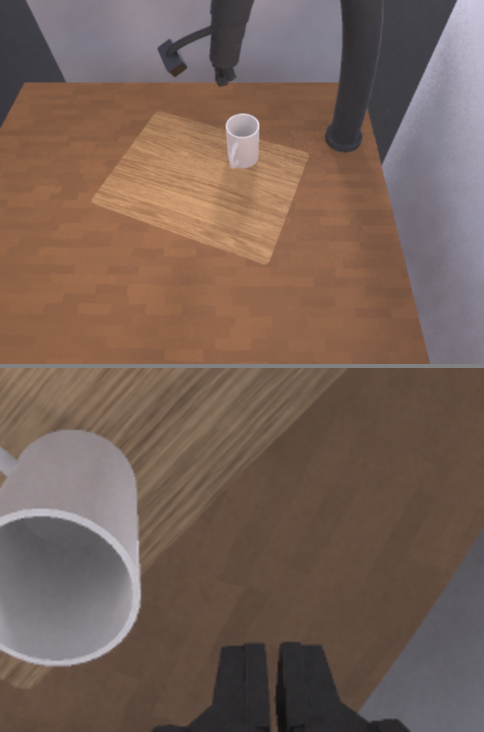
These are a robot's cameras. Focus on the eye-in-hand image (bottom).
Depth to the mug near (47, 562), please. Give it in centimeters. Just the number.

27.9

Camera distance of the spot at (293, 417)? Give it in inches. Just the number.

11.6

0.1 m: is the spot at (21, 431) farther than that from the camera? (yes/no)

yes

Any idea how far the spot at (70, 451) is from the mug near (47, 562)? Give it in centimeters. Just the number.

7.2

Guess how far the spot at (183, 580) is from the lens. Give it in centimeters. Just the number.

33.2

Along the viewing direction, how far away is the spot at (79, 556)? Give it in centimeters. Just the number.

29.3

